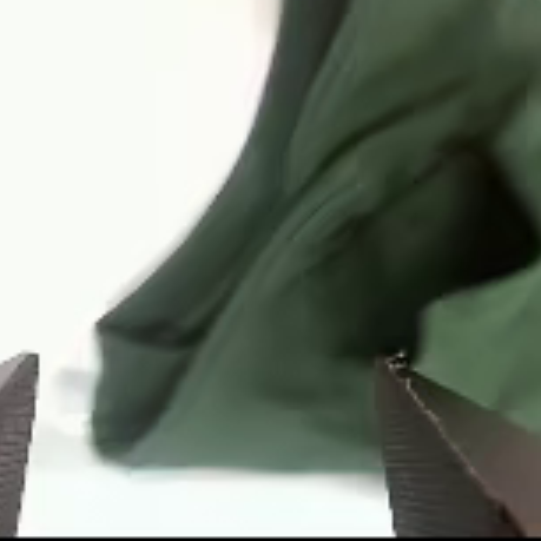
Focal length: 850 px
Operator: Between the spot at (224,426) and the spot at (107,5), which is at greater depth?
Robot: spot at (224,426)
Operator: Given the spot at (86,270) and the spot at (472,259), return the one farther from the camera.
Robot: spot at (472,259)
Operator: Measure the straight-line distance from the spot at (136,472) to the spot at (475,97). (Unit: m)
Robot: 0.180
Operator: Estimate depth: the spot at (475,97). (Unit: m)
Robot: 0.296
Operator: What's the spatial distance between the spot at (107,5) and the spot at (86,270) in m?
Robot: 0.083
Operator: what is distance of the spot at (136,472) to the camera
(Unit: m)
Robot: 0.311
Operator: Report the depth value at the spot at (76,411). (Unit: m)
Robot: 0.288
